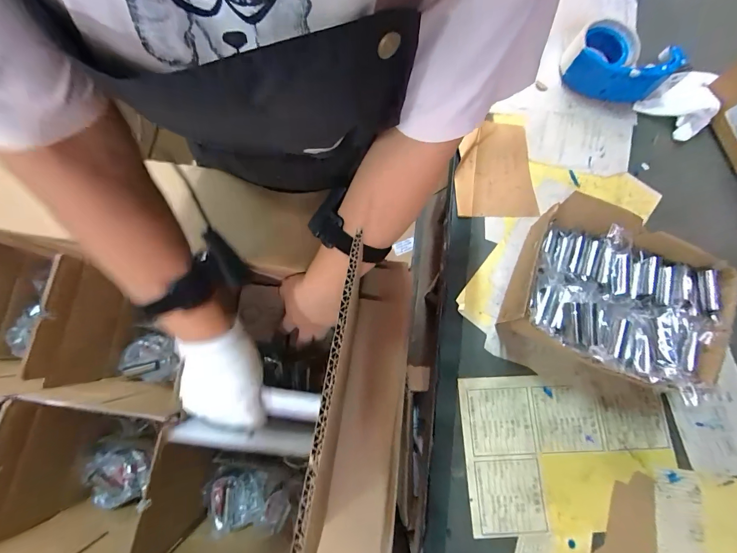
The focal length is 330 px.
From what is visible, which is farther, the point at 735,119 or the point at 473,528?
the point at 735,119

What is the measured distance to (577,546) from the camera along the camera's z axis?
378mm

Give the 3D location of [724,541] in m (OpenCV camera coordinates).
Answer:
(0.416, 0.309, 0.383)

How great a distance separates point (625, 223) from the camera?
1.321ft

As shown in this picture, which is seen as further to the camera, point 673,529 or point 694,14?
point 694,14

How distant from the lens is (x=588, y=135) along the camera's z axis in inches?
19.98

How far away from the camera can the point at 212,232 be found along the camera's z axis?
1.145 ft

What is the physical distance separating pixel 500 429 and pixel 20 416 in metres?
0.57

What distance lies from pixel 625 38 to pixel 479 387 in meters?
0.56

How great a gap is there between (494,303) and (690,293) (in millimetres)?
211

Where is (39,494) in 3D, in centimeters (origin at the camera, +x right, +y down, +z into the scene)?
(-41.7, 27.7, 41.8)

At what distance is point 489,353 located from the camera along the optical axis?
43.5cm

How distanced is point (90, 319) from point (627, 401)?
28.45 inches

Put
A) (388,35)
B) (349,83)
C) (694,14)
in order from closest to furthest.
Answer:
1. (388,35)
2. (349,83)
3. (694,14)

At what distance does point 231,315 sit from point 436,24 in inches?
12.30

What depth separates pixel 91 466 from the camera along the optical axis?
1.545 ft

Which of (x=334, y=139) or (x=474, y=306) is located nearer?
(x=334, y=139)

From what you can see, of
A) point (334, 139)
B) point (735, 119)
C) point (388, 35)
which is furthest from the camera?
point (735, 119)

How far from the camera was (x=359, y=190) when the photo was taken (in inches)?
12.63

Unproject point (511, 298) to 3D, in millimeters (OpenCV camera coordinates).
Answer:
(181, 28, 416)

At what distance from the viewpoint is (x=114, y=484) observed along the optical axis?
0.48 m

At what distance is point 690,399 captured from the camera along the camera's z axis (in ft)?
1.08

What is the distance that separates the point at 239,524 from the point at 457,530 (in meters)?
0.31
